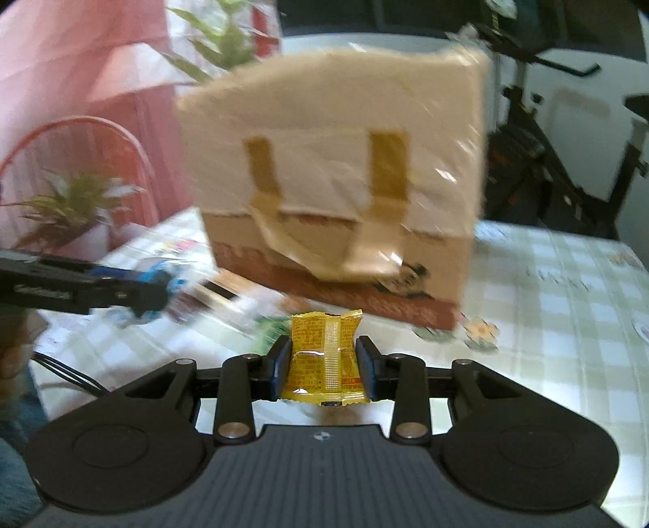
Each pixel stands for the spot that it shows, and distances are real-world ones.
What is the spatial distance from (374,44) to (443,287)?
128.7 centimetres

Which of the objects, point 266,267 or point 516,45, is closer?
point 266,267

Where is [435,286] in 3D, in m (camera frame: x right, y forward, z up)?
(0.087, 0.222, -0.014)

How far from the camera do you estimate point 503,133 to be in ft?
3.441

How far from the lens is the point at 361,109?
0.178 metres

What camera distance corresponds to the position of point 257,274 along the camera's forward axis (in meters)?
0.323

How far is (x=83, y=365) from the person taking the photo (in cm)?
24.6

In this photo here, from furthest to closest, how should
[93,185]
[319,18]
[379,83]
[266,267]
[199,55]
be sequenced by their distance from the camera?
[319,18], [199,55], [93,185], [266,267], [379,83]

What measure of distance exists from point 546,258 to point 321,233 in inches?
11.73

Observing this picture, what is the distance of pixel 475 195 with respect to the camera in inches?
6.89

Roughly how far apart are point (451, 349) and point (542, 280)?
0.536ft

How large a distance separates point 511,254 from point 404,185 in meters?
0.237

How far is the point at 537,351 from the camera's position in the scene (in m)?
0.201

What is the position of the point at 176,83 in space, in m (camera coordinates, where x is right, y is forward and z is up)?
(-0.341, 0.552, 0.431)

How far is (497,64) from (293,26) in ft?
3.506

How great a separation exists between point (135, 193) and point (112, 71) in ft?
0.949

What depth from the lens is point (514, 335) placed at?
222mm

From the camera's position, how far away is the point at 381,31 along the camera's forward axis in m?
1.080

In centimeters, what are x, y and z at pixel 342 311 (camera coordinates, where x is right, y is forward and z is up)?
(1.9, 28.2, -4.1)

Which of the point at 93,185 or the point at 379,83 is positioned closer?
the point at 379,83

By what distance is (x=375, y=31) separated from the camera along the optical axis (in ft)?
3.545

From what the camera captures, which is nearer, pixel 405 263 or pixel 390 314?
pixel 405 263

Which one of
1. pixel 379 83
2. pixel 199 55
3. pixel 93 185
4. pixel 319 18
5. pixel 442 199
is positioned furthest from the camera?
pixel 319 18
